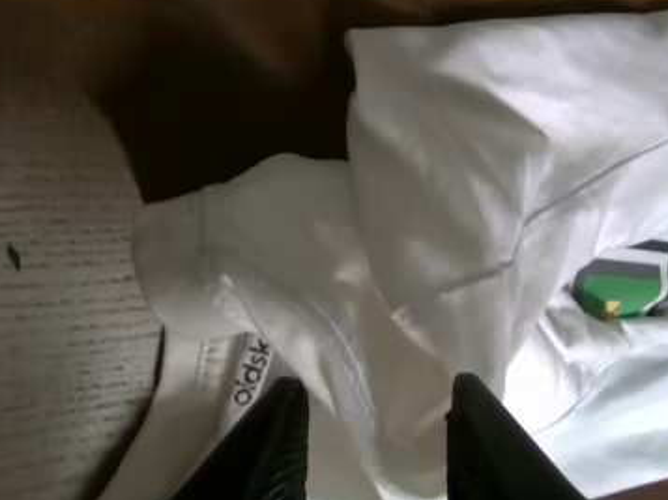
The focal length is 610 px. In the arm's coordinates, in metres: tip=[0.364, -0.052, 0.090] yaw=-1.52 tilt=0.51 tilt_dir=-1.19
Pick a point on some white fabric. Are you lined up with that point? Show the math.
White fabric: at (566, 139)
Going straight down, the gripper lands at: (262, 288)
Error right in the image: about 0.121 m
Error up in the image: about 0.017 m
Image right, in the arm's axes = (cos(yaw), sin(yaw)) = (cos(-1.52), sin(-1.52)) = (0.051, -0.999)
Image up, in the arm's axes = (-sin(yaw), cos(yaw)) = (0.999, 0.051)
Move = error right * image right + error up * image up = 0.121 * (0.051, -0.999) + 0.017 * (0.999, 0.051) = (0.023, -0.120) m
New position = tip + move = (0.364, -0.052) + (0.023, -0.120) = (0.387, -0.172) m
Distance to move = sqrt(0.023^2 + (-0.120)^2) = 0.122 m
Lined up (within 0.02 m)? 0.122 >= 0.02, so no
